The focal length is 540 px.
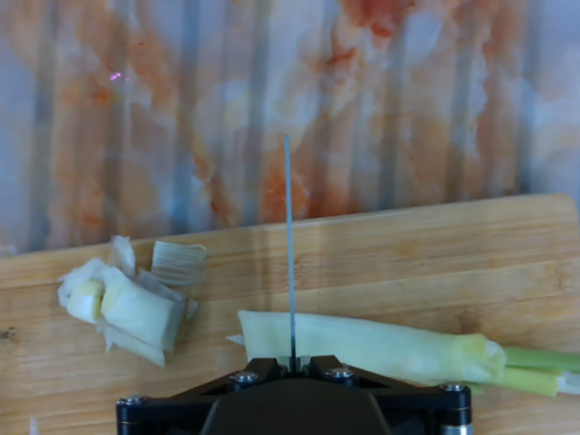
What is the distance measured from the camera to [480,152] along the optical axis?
12.82 inches

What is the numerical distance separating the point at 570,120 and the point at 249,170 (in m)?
0.195

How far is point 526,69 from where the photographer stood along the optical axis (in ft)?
1.067

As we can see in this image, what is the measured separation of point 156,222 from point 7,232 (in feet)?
0.279

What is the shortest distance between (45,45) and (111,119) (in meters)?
0.056

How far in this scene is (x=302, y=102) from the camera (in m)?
0.322

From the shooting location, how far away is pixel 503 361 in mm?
294

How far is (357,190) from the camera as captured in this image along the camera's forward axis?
12.76 inches

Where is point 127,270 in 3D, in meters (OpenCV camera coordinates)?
(-0.088, 0.029, 0.297)

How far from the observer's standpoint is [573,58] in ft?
1.069

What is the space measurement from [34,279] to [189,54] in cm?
15.3

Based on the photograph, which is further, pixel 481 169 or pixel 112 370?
pixel 481 169

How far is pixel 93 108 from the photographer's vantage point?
0.319 meters

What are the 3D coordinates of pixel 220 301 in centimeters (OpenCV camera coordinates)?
(-3.9, 4.7, 30.6)

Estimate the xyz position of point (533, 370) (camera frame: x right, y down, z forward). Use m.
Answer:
(0.135, 0.085, 0.301)

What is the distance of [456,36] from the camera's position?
32.4 cm

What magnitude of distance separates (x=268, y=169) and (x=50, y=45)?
0.470ft

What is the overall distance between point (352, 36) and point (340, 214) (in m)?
0.104

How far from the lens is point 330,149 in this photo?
0.323 metres
